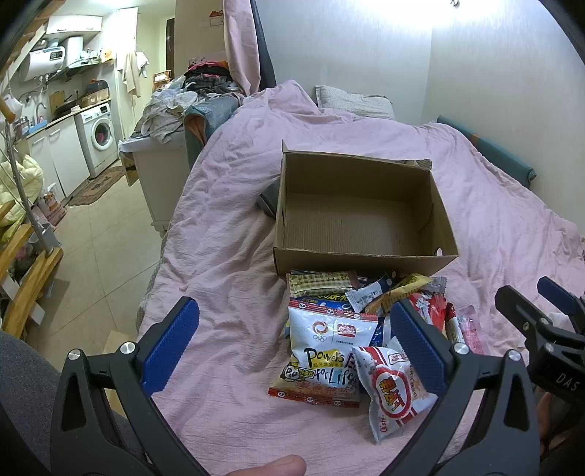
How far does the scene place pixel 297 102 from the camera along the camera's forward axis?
3.246 feet

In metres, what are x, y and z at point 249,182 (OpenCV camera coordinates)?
(-0.107, -0.126, 0.530)

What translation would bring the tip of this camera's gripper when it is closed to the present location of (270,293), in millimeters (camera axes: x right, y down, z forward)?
(-34, 49, 184)

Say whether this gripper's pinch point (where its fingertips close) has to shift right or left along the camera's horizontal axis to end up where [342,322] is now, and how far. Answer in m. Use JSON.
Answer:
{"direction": "right", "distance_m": 0.052}

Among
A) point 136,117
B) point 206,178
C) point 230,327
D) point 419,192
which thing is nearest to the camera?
point 230,327

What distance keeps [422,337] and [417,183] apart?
15.68 inches

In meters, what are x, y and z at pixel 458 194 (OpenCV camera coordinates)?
(0.530, -0.131, 0.578)

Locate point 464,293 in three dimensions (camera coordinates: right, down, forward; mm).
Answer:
(317, 108, 320)

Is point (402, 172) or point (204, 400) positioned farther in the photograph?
point (402, 172)

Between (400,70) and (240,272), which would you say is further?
(400,70)

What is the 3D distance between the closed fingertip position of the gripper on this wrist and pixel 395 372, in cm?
13.6

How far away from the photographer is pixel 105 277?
0.875 meters

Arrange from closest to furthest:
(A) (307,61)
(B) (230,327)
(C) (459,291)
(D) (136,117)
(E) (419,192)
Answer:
(B) (230,327) → (C) (459,291) → (E) (419,192) → (A) (307,61) → (D) (136,117)

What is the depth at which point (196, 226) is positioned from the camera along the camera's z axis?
16.08 inches

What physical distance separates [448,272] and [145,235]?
4.558 feet

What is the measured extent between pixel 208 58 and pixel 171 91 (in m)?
0.562

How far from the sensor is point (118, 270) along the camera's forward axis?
36.15 inches

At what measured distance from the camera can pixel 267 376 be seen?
224 mm

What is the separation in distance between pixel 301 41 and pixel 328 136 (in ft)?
3.383

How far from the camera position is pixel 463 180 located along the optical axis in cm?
68.2

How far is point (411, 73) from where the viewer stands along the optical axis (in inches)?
52.82

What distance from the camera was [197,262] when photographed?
1.162ft

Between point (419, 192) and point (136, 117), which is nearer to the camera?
point (419, 192)

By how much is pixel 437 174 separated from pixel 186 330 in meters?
0.869

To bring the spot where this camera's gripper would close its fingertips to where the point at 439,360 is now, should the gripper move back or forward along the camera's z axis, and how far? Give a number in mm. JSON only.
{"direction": "back", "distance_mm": 71}

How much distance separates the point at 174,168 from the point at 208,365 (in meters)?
0.776

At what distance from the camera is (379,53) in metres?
1.256
